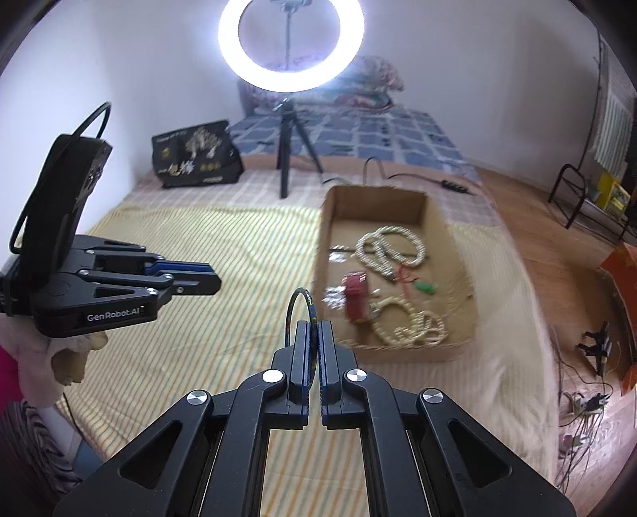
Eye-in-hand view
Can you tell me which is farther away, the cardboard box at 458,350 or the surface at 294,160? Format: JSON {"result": "surface at 294,160"}
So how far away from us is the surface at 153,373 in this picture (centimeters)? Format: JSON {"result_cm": 23.5}
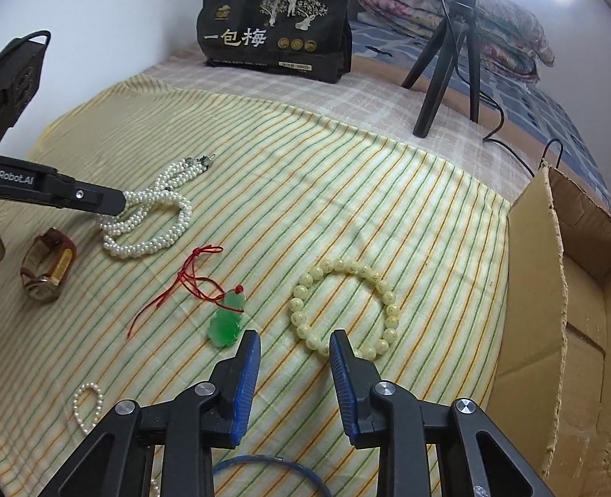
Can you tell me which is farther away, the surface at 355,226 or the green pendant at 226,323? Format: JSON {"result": "surface at 355,226"}
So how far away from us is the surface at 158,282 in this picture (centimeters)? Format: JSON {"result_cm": 14.7}
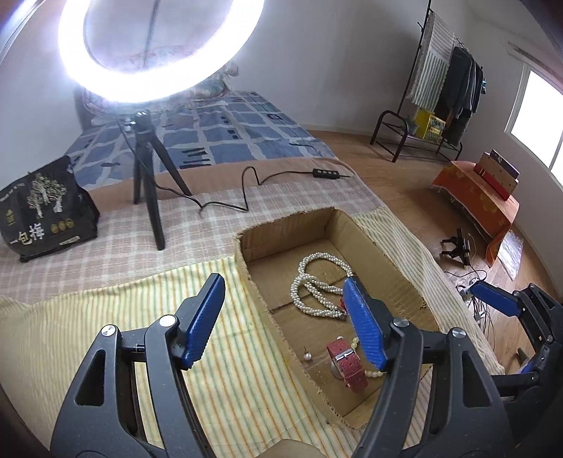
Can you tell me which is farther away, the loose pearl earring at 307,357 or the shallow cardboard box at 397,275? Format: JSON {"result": "shallow cardboard box"}
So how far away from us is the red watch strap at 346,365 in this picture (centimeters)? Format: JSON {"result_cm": 16.2}
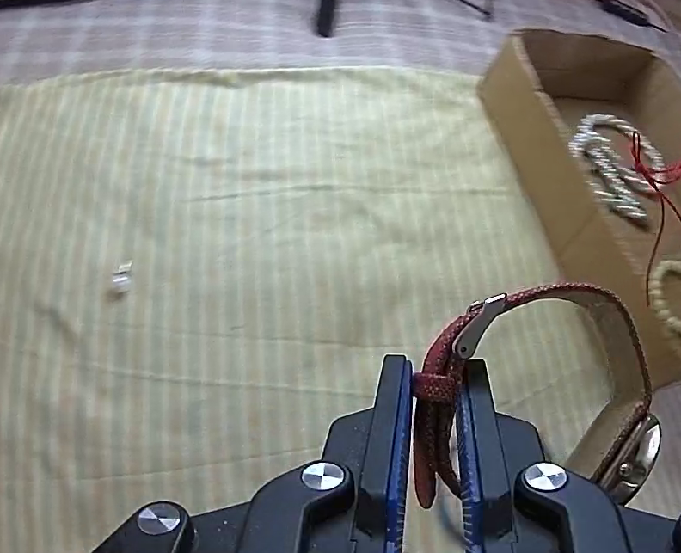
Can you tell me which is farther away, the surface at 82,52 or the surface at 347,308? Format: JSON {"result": "surface at 82,52"}
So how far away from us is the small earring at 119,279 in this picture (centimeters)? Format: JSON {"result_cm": 25.6}
